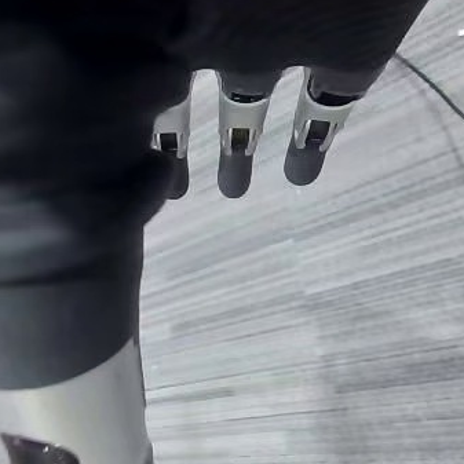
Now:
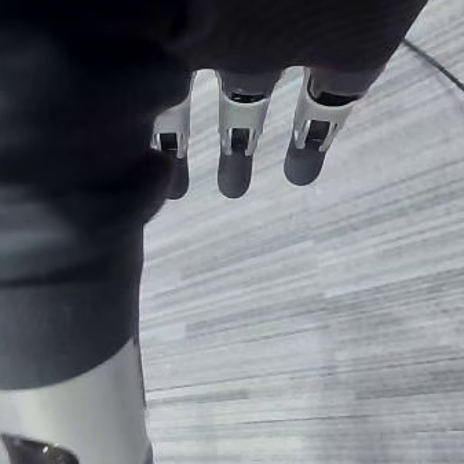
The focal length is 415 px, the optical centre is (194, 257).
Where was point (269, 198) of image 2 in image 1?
[250, 199]
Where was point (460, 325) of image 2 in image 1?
[434, 318]
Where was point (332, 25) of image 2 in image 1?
on the gripper
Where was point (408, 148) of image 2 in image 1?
[382, 147]
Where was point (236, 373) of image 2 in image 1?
[220, 371]
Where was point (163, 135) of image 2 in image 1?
on the gripper
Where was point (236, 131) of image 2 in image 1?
on the gripper
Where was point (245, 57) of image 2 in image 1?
on the gripper
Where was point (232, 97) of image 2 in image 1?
on the gripper
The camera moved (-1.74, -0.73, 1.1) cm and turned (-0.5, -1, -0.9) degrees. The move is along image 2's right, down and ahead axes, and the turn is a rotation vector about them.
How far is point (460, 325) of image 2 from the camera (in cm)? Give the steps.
In image 1: (434, 318)
Lens distortion: small
Corrected for the turn = (434, 318) rotated by (0.5, 1, 0.9) degrees = (442, 319)
Parallax in x = 442 - 460 = -18 px
Pixels from centre = 442 - 194 = 248 px
Depth = (focal length * move right - pixels from centre * move ahead) / parallax = (415 * (-1.74) - 248 * 1.1) / (-18) = (-722.1 - 272.8) / (-18) = -994.9 / (-18) = 55.3 cm
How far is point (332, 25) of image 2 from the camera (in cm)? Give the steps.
In image 1: it moves with the camera, so can't triangulate
Depth by eye ~ 6.5 cm
